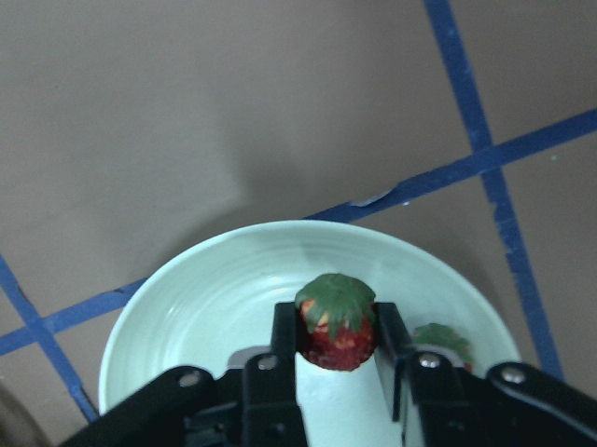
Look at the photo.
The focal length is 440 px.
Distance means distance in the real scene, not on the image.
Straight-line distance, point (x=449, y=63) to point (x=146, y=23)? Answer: ~129 mm.
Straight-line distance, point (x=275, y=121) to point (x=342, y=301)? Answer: ~90 mm.
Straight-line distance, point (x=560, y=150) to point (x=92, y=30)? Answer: ~209 mm.
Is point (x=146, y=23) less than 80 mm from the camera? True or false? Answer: False.
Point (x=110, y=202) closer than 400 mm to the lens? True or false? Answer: True.
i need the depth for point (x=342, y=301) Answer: ~143 mm.
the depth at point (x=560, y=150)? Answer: ~193 mm.
